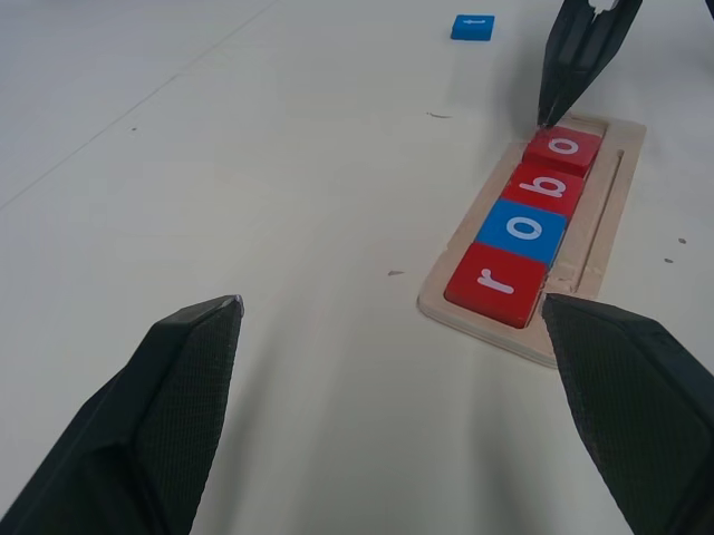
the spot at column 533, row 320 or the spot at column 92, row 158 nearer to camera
the spot at column 533, row 320
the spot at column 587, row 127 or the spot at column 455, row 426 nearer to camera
the spot at column 455, row 426
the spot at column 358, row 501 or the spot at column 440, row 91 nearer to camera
the spot at column 358, row 501
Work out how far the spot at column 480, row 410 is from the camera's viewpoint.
14.6 cm
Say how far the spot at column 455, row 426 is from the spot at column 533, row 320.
5.0 cm
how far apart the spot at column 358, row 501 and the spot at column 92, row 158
24.0 cm
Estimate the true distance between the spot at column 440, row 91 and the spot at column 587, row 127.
9.3 cm
